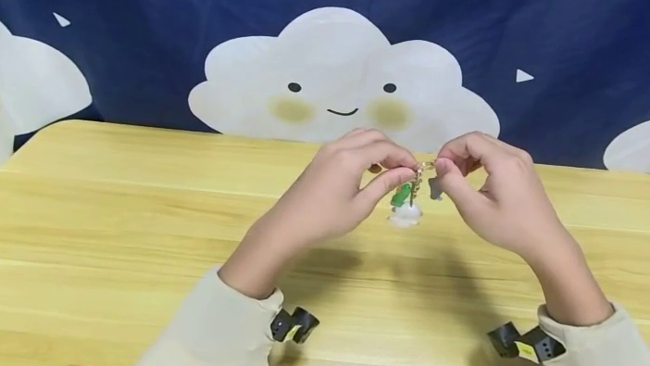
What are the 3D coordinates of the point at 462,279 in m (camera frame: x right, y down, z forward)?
(0.166, 0.129, 0.525)

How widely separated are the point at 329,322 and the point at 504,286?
0.209m

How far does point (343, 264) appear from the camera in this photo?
0.547m

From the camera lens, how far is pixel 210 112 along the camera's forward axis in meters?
0.663

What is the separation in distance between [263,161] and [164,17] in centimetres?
25.5

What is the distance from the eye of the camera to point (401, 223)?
0.470 meters

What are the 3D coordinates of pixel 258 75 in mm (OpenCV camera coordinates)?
(-90, -161, 581)

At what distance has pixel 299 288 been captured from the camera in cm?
52.6

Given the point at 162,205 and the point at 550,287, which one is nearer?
the point at 550,287

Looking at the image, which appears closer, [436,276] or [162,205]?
[436,276]

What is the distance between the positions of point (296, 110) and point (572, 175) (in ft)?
1.468

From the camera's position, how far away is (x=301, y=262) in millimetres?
550

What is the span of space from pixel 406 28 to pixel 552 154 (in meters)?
0.345

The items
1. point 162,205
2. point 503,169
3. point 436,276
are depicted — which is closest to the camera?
point 503,169

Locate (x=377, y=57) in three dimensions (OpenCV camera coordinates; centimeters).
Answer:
(6.7, -18.0, 54.3)

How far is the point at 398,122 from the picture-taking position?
0.632m

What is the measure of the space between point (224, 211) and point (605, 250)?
0.509 metres

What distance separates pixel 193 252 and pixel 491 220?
35.6 centimetres

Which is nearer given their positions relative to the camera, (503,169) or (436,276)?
(503,169)

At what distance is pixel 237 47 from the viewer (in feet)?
1.789

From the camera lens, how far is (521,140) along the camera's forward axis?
635mm

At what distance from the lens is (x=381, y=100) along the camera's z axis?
609 mm

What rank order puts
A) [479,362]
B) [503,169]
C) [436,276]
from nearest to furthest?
[503,169]
[479,362]
[436,276]
